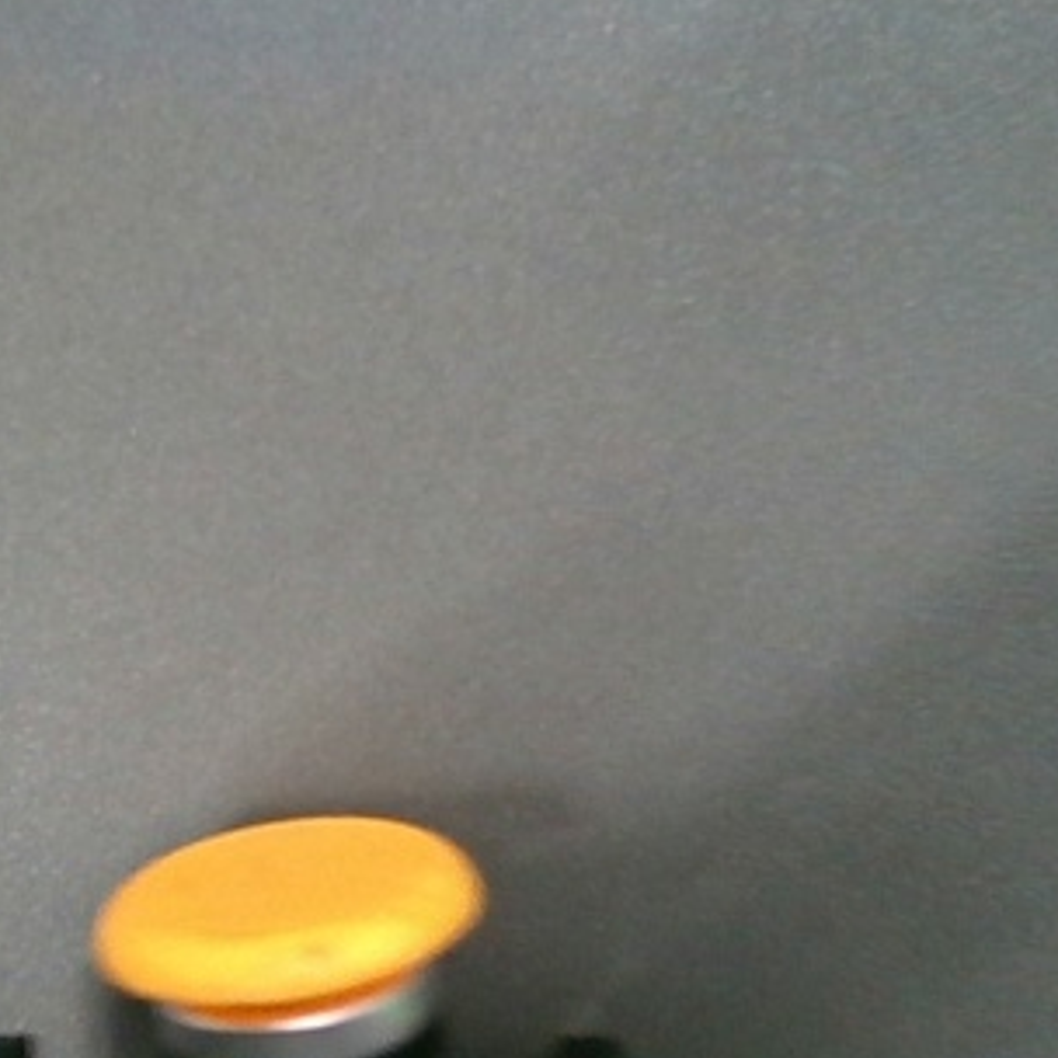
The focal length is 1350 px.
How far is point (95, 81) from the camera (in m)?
0.149
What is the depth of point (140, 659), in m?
0.158
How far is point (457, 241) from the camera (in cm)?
14.6
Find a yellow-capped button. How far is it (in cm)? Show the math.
Position in the image: (262, 924)
Opposite edges: (97, 962), (473, 874)
Size in pixels = sqrt((473 - 97)^2 + (962 - 874)^2) = 386 px
True size: about 4.0 cm
Depth = focal length * true size / size in pixels = 1350 * 4.0 / 386 = 14.0 cm
